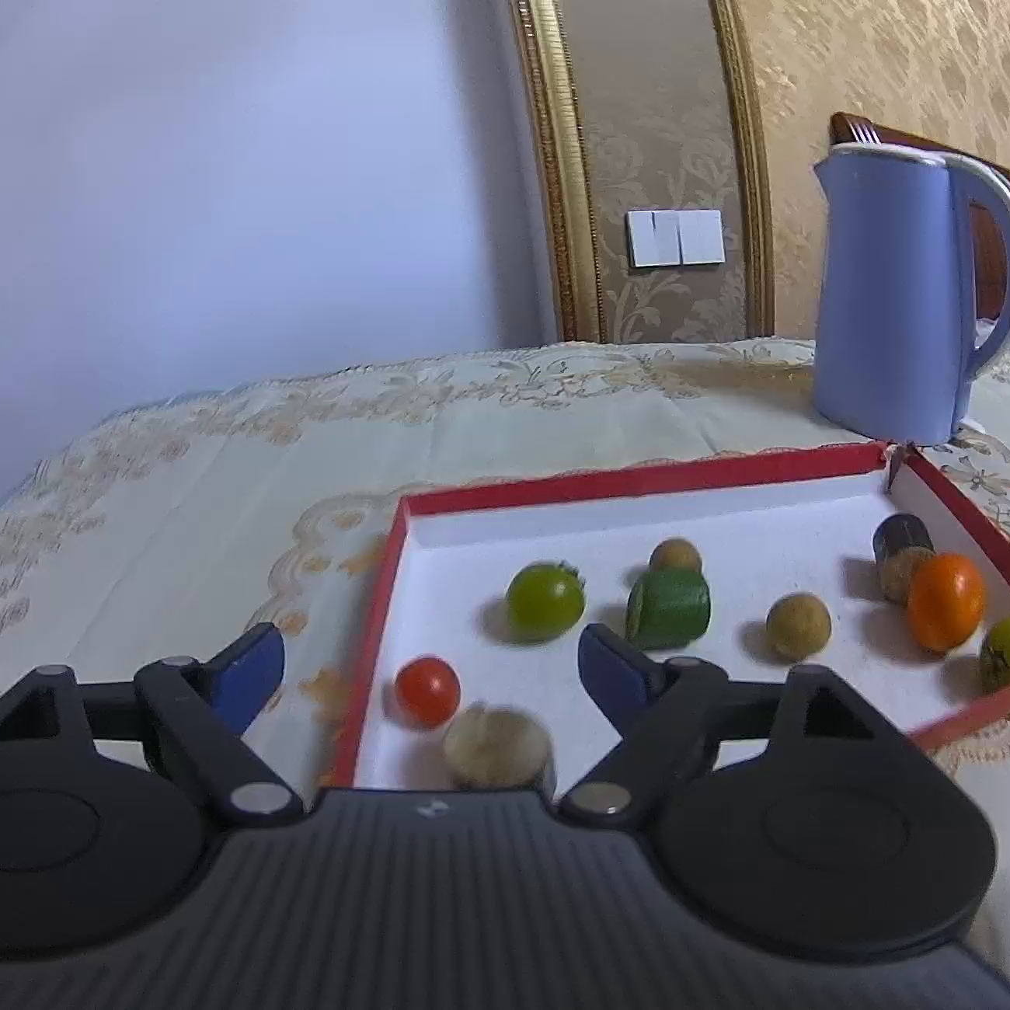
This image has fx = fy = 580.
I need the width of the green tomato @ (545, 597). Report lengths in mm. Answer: 34 millimetres
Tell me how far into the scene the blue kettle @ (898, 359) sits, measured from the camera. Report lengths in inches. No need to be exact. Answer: 13 inches
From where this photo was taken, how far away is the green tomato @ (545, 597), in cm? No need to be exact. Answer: 24 centimetres
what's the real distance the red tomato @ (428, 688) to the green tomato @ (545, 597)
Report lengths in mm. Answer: 63 millimetres
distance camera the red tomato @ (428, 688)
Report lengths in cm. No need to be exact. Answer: 21 centimetres
